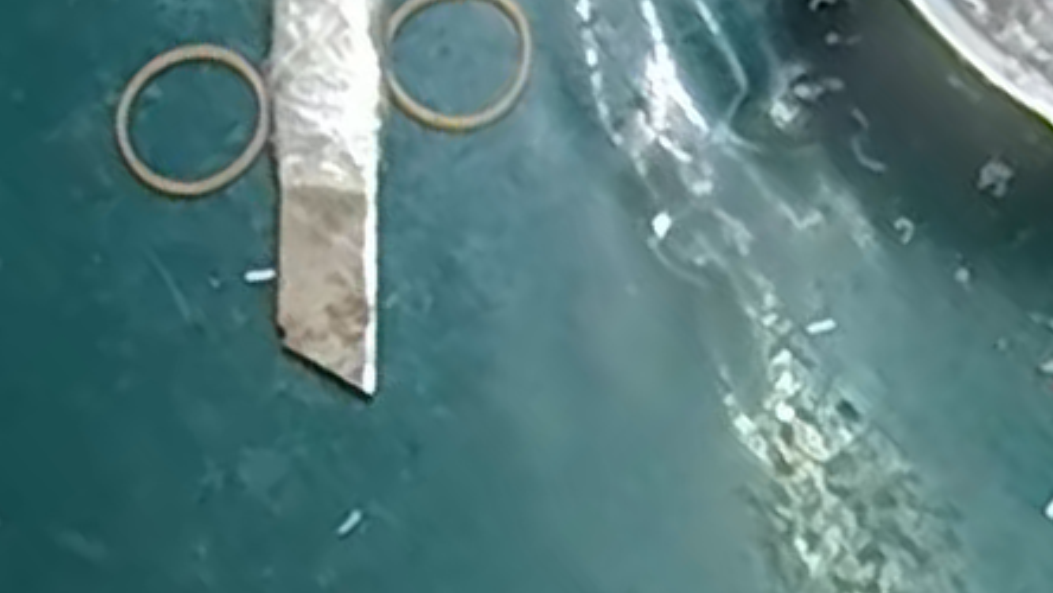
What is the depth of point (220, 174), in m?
0.306
